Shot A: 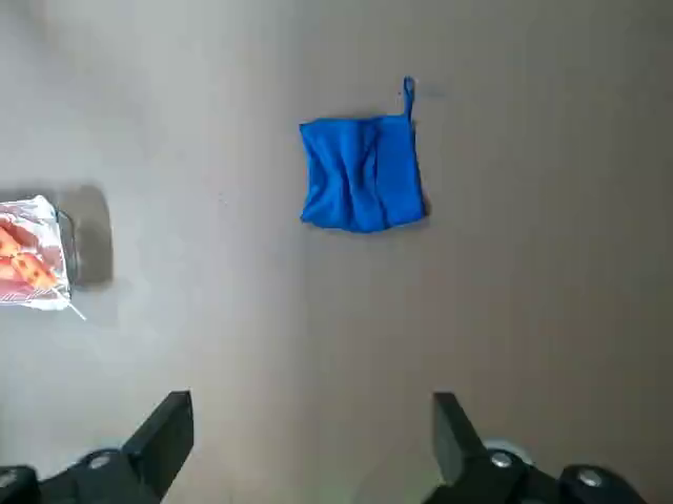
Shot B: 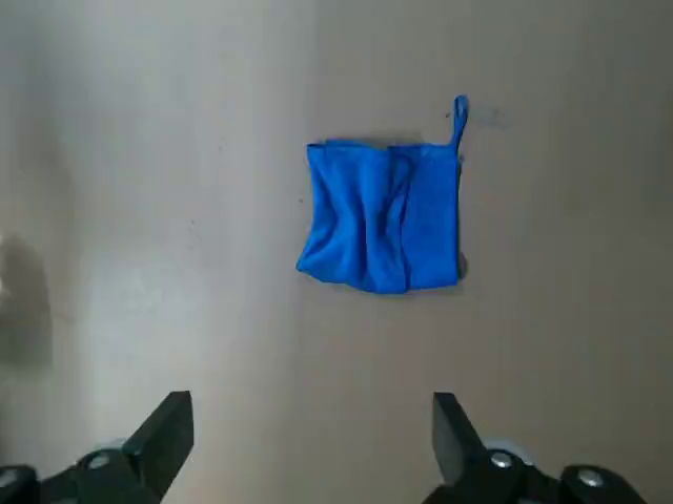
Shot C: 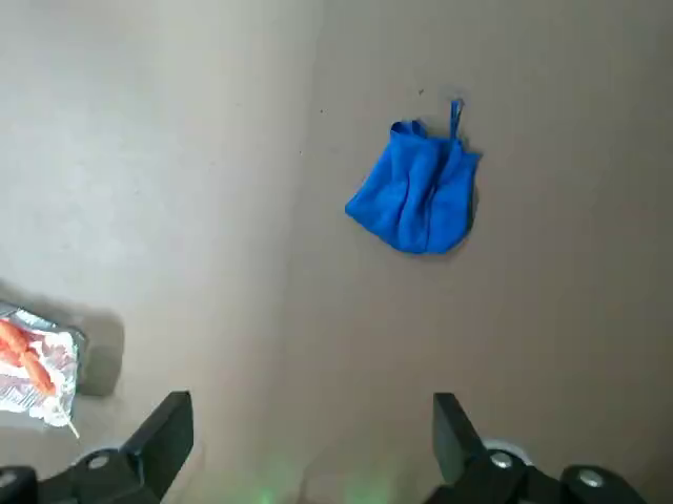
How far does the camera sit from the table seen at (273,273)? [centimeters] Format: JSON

{"estimate_cm": 56.0}

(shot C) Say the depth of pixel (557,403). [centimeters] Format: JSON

{"estimate_cm": 60.2}

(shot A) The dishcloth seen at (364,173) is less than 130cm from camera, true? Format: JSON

{"estimate": true}

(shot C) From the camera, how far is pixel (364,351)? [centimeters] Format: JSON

{"estimate_cm": 58.9}

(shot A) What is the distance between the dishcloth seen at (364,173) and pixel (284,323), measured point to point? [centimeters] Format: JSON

{"estimate_cm": 24.3}

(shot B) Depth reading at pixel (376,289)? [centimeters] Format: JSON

{"estimate_cm": 42.0}

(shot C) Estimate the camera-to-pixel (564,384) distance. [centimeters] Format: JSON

{"estimate_cm": 59.3}

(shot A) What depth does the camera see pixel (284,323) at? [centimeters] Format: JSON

{"estimate_cm": 59.4}

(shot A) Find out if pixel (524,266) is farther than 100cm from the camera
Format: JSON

{"estimate": false}

